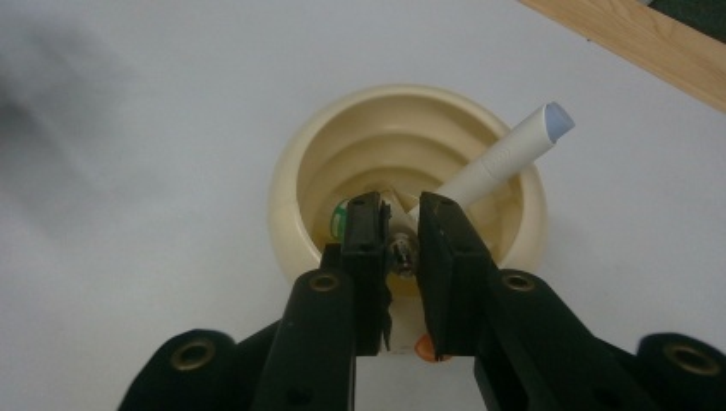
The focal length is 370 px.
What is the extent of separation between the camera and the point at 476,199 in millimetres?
118

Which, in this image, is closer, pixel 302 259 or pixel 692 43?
pixel 302 259

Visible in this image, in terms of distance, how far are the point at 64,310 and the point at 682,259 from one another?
35.8 cm

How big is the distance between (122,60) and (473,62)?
0.871 feet

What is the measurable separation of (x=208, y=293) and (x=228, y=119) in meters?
0.121

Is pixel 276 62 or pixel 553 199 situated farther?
pixel 276 62

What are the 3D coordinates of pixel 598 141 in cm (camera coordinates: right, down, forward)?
(16.0, -4.3, 25.1)

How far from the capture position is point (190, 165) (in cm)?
24.4

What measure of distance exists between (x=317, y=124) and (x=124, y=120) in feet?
0.636

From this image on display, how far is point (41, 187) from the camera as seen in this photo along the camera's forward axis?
238mm

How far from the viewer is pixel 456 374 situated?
19.4 cm

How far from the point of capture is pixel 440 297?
0.249 ft

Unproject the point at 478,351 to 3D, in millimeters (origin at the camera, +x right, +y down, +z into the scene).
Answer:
(23, 29, 74)

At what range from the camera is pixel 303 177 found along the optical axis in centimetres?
13.7

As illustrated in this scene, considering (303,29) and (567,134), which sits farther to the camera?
(303,29)

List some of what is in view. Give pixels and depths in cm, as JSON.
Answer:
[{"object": "white marker", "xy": [504, 158], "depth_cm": 12.2}]

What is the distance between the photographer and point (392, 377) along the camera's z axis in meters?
0.194

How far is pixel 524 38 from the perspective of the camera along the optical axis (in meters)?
0.288
